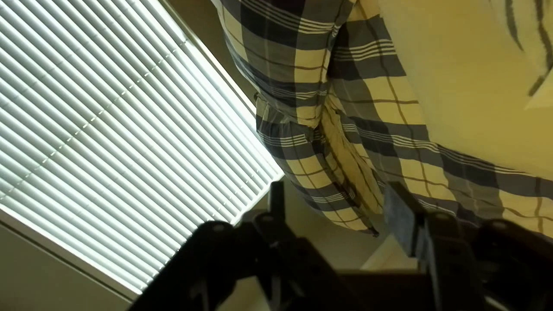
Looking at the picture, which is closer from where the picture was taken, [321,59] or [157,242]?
[321,59]

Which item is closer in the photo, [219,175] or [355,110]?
[355,110]

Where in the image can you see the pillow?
[458,87]

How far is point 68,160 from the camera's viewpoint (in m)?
1.34

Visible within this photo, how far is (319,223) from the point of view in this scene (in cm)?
194.5

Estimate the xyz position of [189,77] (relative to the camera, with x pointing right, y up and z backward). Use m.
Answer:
(-0.432, 0.388, -1.539)

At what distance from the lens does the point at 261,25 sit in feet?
2.47

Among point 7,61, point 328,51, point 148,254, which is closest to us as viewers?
point 328,51

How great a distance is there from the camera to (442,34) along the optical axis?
0.43 m

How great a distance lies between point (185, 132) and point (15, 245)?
84.4 centimetres

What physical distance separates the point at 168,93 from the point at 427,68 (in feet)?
4.13

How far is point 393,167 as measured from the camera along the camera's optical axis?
980 mm

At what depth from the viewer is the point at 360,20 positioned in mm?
689

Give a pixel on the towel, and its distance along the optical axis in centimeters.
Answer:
[526,22], 32.0 centimeters

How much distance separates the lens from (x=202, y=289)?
9.2cm

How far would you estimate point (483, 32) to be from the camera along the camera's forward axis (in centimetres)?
38.0

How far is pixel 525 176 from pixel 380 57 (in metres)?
0.37

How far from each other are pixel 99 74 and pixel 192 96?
408mm

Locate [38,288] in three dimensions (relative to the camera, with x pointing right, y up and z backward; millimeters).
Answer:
(-1067, -581, -1410)
